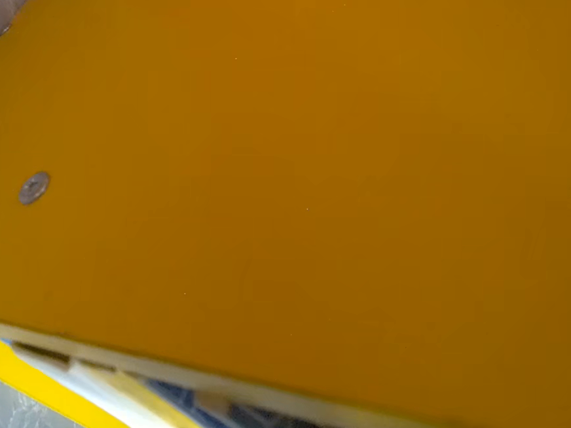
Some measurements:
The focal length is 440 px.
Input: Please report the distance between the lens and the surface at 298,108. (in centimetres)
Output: 9.3 centimetres
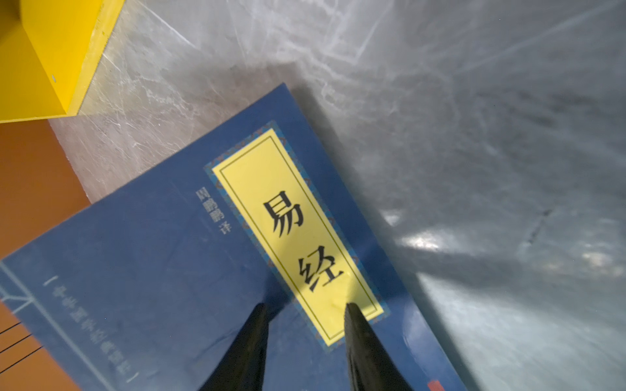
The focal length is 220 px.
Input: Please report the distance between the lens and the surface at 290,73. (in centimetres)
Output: 10.1 centimetres
